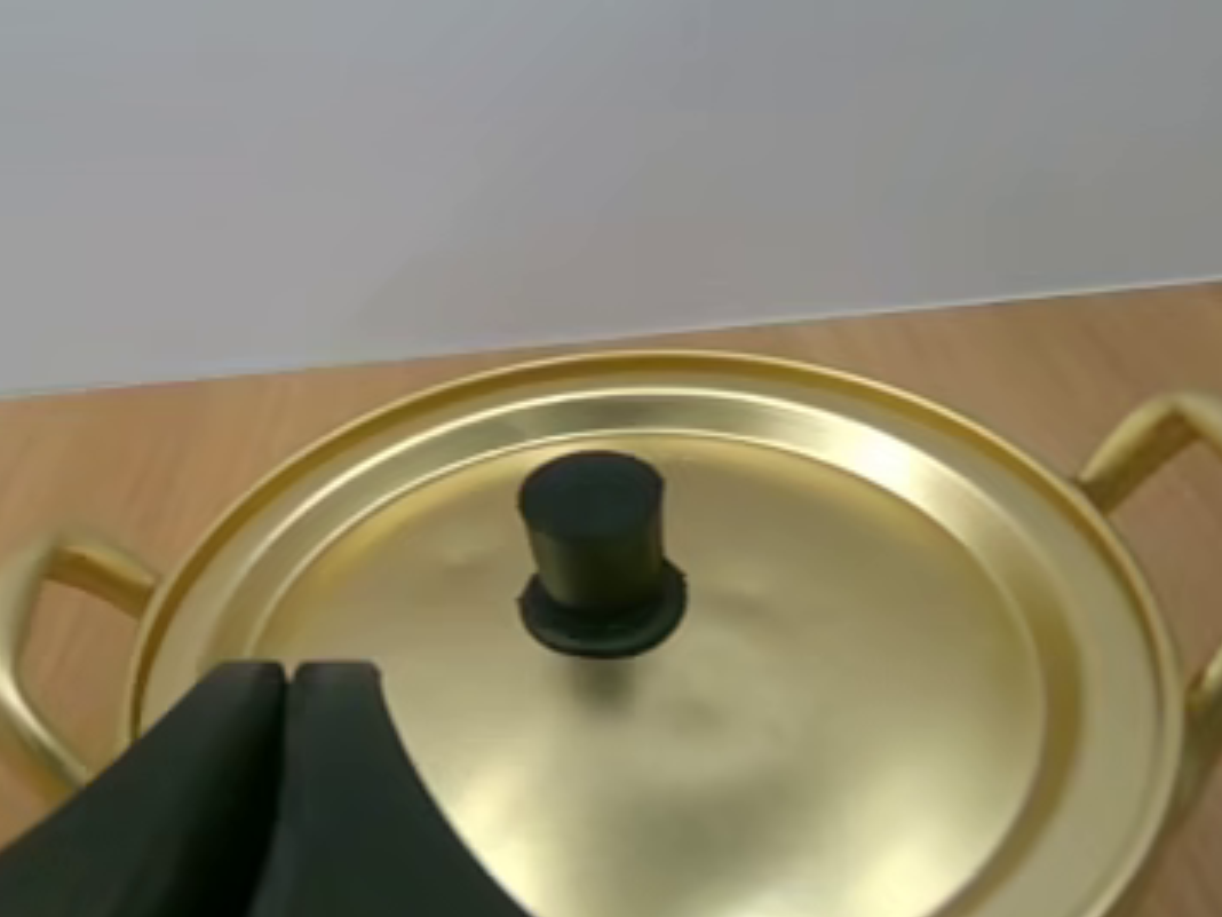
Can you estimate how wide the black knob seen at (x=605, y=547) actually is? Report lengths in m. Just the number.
0.021

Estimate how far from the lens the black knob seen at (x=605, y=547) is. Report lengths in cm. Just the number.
20.7

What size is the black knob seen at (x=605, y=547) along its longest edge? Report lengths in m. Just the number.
0.033

